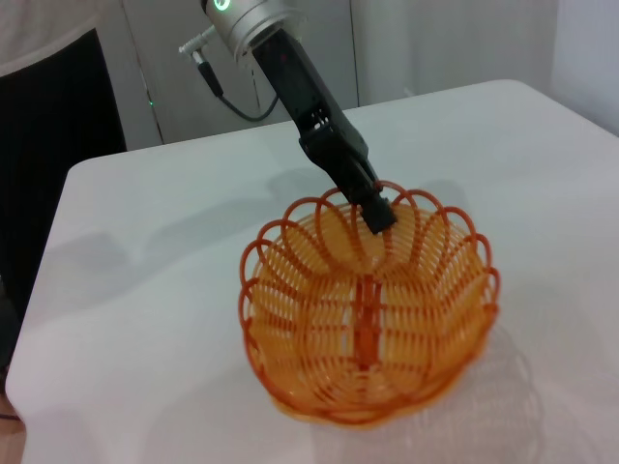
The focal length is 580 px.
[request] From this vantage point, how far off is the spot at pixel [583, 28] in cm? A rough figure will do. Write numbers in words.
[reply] Seventy-one centimetres
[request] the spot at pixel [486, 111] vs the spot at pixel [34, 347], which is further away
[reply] The spot at pixel [486, 111]
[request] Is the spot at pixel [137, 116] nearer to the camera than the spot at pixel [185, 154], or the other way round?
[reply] The spot at pixel [185, 154]
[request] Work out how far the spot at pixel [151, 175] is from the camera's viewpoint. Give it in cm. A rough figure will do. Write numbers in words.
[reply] Sixty-eight centimetres
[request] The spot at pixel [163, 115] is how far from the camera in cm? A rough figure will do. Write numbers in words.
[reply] One hundred ninety-four centimetres
